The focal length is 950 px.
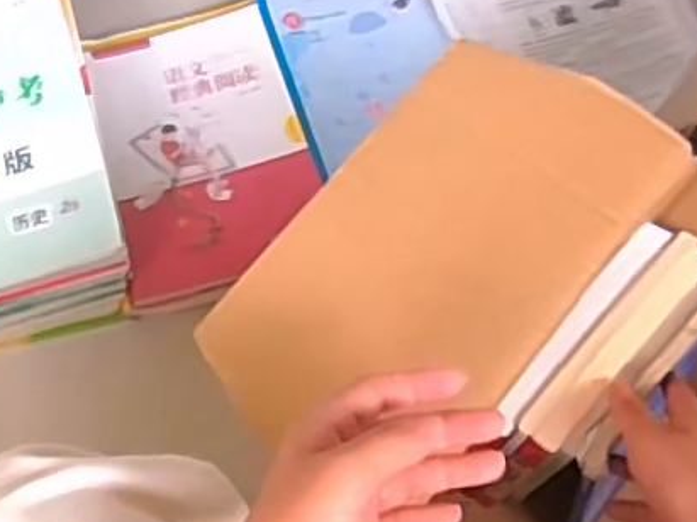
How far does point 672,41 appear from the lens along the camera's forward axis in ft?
3.06

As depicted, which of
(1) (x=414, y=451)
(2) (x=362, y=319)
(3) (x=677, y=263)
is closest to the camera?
(1) (x=414, y=451)

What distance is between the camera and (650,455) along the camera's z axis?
522 mm

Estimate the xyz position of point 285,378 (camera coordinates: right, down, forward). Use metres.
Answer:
(-0.034, 0.060, 0.494)

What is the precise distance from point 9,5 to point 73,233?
22.8cm

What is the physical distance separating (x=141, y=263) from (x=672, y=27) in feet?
1.78

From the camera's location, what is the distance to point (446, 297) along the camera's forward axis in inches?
20.38

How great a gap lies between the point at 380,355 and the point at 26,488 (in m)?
0.20

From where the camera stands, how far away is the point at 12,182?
724 mm

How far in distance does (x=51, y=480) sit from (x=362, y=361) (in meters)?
0.18

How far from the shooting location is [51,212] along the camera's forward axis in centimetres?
71.3

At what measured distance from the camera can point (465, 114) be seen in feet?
1.81

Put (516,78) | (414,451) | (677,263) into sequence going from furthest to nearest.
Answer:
(677,263)
(516,78)
(414,451)

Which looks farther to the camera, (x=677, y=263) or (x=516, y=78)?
(x=677, y=263)

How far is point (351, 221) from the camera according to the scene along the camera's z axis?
1.731ft

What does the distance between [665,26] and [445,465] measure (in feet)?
2.14

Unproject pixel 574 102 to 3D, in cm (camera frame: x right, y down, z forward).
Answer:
(12.5, -9.1, 56.2)

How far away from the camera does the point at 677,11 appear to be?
3.098 feet

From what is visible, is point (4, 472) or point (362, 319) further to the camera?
point (362, 319)

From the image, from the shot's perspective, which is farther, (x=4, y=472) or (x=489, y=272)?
(x=489, y=272)

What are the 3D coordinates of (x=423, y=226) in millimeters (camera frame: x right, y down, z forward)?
(39, -20, 531)

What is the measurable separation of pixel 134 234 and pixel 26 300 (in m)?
0.12

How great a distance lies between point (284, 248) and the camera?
51.8 cm
